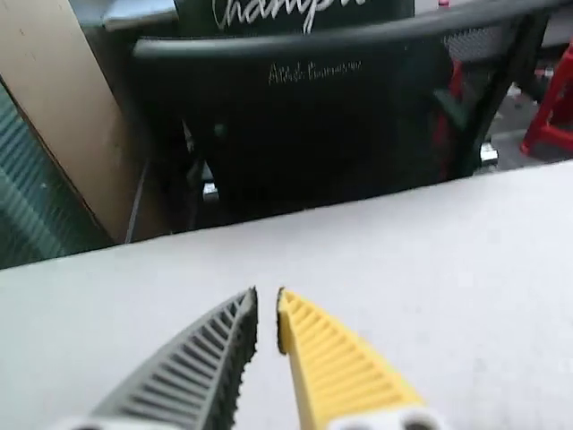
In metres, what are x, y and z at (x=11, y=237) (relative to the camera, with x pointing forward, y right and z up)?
(0.875, -0.596, -0.049)

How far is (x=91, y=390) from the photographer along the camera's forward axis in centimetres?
34.4

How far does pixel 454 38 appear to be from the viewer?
1.364ft

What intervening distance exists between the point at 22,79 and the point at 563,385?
100.4 cm

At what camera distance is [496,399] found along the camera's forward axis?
29.2 centimetres

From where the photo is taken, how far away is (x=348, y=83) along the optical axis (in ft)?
1.48

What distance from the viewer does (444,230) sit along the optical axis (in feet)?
1.36

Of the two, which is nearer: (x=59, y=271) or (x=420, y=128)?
(x=59, y=271)

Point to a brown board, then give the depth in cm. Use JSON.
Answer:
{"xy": [63, 134], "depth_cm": 95.7}

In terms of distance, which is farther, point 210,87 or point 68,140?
point 68,140

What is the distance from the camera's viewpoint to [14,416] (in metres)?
0.34

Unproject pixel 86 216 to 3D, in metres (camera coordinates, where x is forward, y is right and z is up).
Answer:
(1.046, -0.518, -0.003)

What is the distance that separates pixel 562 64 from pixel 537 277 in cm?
135.4

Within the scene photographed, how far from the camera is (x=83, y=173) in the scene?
1027mm

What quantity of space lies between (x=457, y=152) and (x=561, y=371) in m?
0.41

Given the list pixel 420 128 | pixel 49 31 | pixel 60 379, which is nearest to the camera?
pixel 60 379

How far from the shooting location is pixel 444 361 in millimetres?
317

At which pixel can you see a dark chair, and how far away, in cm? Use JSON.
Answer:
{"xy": [313, 107], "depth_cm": 48.1}

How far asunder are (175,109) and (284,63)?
159 millimetres
